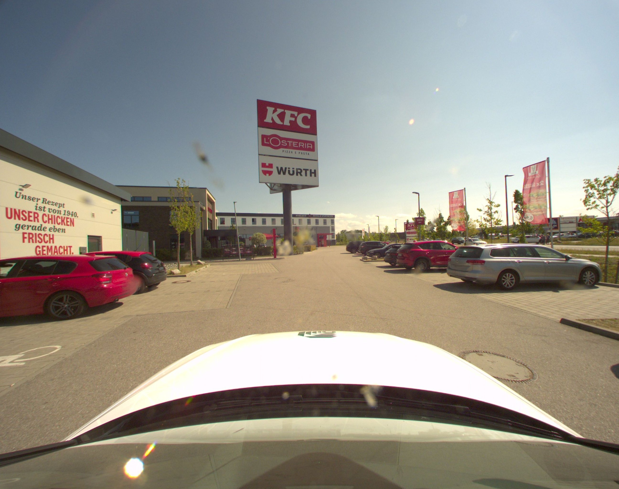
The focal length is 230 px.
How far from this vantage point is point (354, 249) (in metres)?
33.1

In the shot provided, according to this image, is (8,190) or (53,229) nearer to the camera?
(8,190)

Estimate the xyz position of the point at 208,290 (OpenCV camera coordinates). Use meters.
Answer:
(-3.80, 1.70, 8.34)

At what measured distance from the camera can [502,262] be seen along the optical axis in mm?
7284

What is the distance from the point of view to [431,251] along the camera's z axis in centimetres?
1212

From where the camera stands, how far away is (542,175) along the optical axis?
48.7 ft

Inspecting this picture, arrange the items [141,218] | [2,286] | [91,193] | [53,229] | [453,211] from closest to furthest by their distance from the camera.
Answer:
1. [2,286]
2. [53,229]
3. [91,193]
4. [453,211]
5. [141,218]

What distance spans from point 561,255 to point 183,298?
39.8 ft

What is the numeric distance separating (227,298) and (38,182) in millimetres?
11662

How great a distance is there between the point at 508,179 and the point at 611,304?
68.1ft

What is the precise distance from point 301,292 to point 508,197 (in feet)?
77.8

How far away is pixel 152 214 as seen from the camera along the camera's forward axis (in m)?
27.4

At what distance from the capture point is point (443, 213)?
25.8m

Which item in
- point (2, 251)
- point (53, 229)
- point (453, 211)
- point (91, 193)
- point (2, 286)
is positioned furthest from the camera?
point (453, 211)

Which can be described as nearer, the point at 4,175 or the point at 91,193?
the point at 4,175

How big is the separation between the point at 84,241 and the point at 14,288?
11.1 meters

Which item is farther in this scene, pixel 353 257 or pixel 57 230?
pixel 353 257

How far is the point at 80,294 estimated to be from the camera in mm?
5234

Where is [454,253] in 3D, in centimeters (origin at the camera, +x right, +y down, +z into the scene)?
(514, 37, 845)

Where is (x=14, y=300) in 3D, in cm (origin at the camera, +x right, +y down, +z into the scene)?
(-634, 120, 490)

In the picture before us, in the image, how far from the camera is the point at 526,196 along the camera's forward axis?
15651 millimetres

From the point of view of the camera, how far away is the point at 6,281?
4.88m

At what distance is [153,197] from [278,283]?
29.8 m
